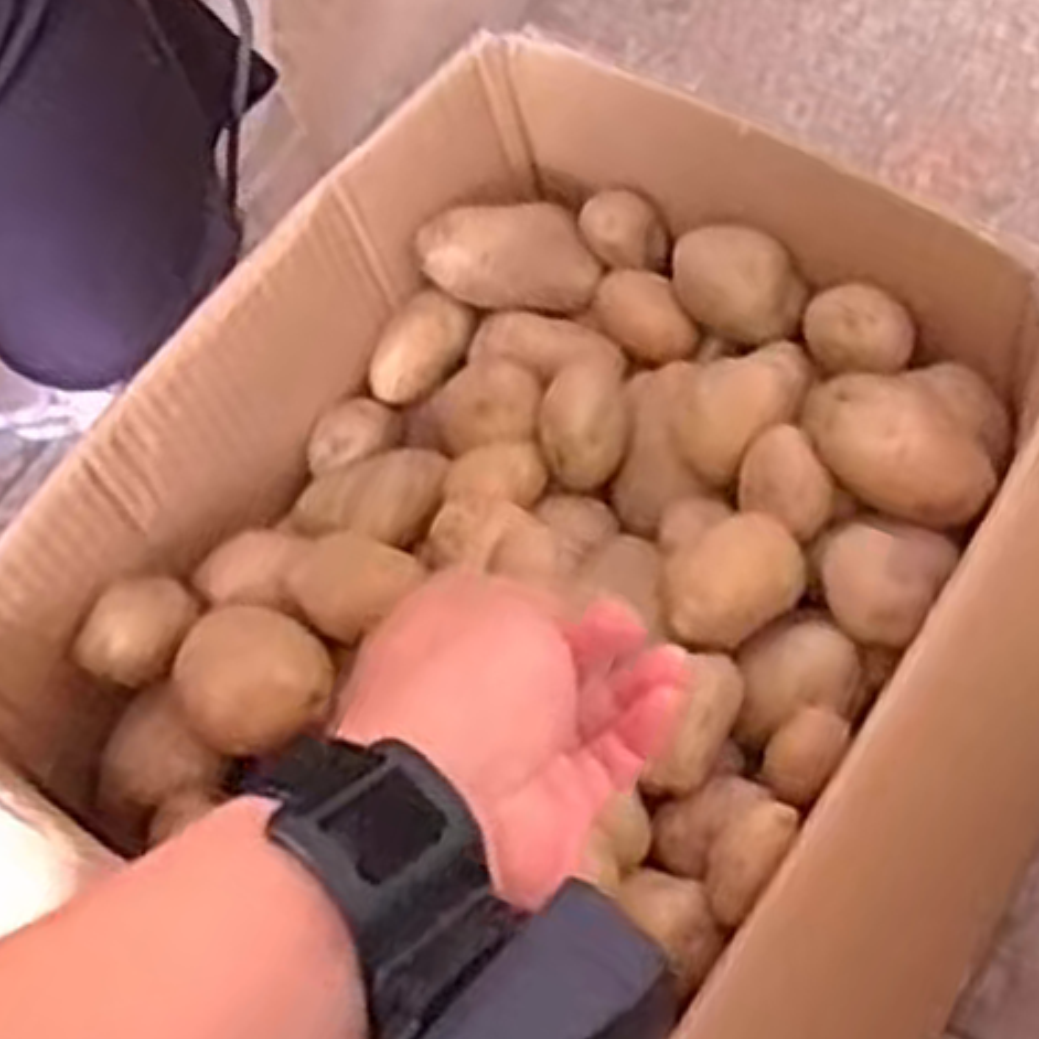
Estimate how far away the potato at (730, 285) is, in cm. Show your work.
Edge pixels: (672, 284), (805, 284)
Physical size ≈ 6.3 cm
Size in pixels = 805 − 672 = 133 px
Focal length ≈ 1660 px
Distance from the camera = focal length × physical size / size in pixels = 1660 × 6.3 / 133 = 78.6 cm
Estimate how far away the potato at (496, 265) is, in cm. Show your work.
Edge pixels: (416, 265), (602, 265)
Physical size ≈ 9.0 cm
Size in pixels = 602 − 416 = 186 px
Distance from the camera = focal length × physical size / size in pixels = 1660 × 9.0 / 186 = 80.3 cm
